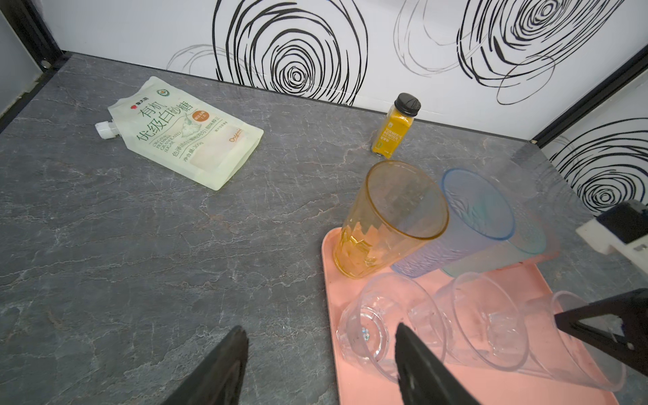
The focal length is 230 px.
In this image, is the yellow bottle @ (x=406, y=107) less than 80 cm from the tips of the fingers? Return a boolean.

true

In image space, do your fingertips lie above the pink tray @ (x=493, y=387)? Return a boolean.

true

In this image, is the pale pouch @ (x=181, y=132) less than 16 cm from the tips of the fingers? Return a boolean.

false

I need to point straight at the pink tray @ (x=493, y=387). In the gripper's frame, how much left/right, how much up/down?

21.3 cm right; 22.3 cm down

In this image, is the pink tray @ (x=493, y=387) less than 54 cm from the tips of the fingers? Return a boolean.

true

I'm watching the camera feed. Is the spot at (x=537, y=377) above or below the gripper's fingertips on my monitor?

below

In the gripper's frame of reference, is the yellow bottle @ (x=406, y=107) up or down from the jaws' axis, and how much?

5.6 cm up

